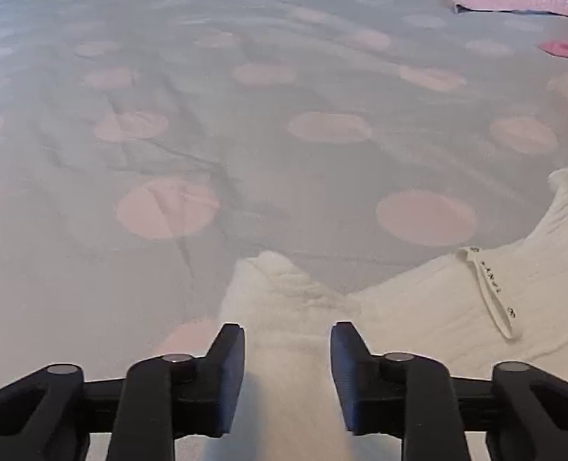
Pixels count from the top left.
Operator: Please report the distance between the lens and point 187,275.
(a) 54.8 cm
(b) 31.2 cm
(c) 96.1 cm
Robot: b
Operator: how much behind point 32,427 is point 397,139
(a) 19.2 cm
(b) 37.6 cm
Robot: b
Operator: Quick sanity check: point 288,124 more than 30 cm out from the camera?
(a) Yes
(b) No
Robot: a
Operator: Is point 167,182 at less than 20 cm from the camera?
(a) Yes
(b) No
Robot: b
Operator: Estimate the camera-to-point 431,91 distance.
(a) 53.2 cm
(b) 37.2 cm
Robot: a
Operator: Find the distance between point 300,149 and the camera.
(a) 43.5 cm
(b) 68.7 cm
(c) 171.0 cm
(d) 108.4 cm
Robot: a
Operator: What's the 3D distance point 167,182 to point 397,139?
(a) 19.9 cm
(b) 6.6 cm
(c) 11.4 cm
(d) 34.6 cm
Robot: a
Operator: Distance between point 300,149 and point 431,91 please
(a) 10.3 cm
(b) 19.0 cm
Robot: b
